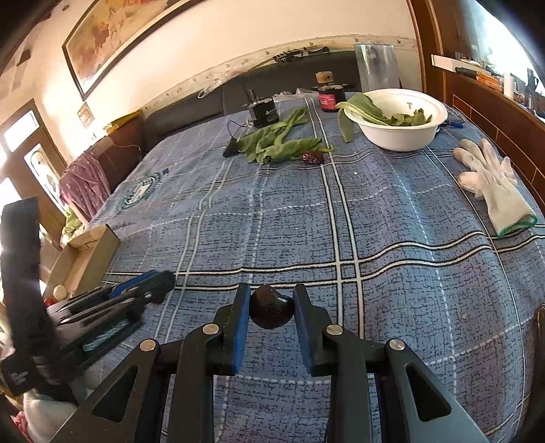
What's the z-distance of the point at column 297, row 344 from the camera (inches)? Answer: 4.9
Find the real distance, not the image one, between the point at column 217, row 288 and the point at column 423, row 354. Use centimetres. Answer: 16.7
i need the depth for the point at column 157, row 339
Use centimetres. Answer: 15.2
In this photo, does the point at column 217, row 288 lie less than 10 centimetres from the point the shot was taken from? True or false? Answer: False.
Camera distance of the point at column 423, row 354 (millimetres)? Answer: 87
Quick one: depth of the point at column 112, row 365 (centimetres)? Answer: 13.7
